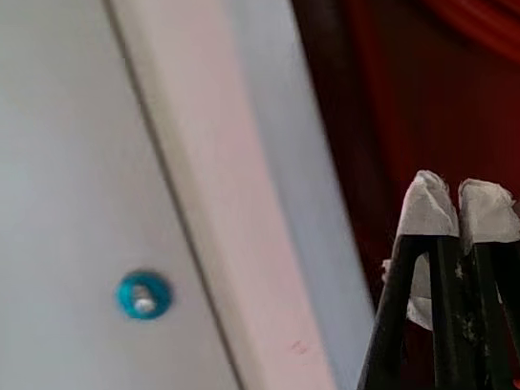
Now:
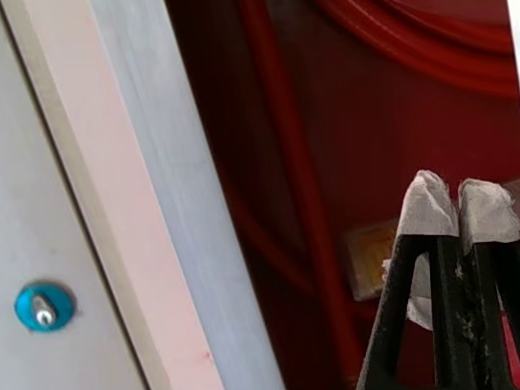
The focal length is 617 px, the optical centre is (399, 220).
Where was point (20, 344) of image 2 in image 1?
[116, 332]
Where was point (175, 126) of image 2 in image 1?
[292, 112]
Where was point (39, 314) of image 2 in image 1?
[138, 302]
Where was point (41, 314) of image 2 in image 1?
[140, 303]
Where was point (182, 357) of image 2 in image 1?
[272, 347]
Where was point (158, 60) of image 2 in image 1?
[278, 47]
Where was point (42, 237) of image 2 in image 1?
[142, 227]
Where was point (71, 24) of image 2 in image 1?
[176, 20]
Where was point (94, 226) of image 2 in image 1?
[190, 217]
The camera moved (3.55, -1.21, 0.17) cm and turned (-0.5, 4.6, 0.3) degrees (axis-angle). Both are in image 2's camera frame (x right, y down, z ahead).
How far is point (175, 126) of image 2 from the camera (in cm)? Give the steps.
Match in image 1: (292, 112)
Lens distortion: small
Without the rotation = (292, 112) rotated by (0.5, -4.6, -0.3) degrees = (239, 105)
Disparity in x = 239 − 175 = 64 px
Pixels from centre = 239 − 399 = -160 px
Depth = (focal length × move right − pixels from centre × move ahead) / disparity = (617 × 3.55 − (-160) × 0.17) / 64 = (2190.35 − (-27.2)) / 64 = 2217.55 / 64 = 34.6 cm
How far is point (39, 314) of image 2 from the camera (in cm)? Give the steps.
Match in image 1: (138, 302)
Lens distortion: small
Without the rotation = (138, 302) rotated by (0.5, -4.6, -0.3) degrees = (78, 301)
Disparity in x = 78 − 39 = 39 px
Pixels from centre = 78 − 399 = -321 px
Depth = (focal length × move right − pixels from centre × move ahead) / disparity = (617 × 3.55 − (-321) × 0.17) / 39 = (2190.35 − (-54.57)) / 39 = 2244.92 / 39 = 57.6 cm
